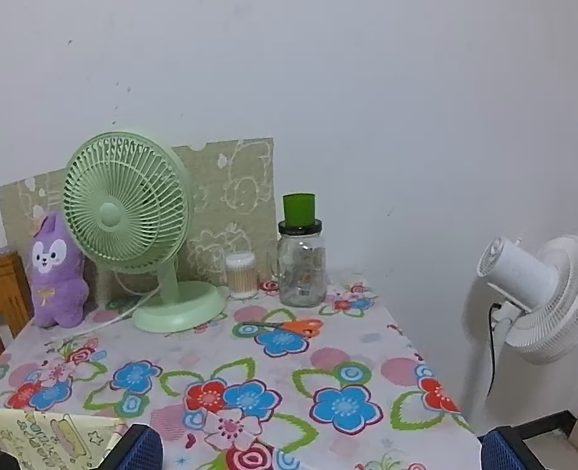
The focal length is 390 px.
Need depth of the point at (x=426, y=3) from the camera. approx. 65.2 centimeters
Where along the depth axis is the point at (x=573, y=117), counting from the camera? approx. 73.7 centimeters
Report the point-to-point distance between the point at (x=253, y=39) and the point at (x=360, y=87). approx. 22.2 centimeters
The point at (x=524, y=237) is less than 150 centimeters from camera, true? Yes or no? yes
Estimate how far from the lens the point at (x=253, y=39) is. approx. 65.3 centimeters
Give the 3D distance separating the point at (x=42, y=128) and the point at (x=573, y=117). approx. 118.4 centimeters
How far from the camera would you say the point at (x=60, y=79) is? approx. 62.3 centimeters
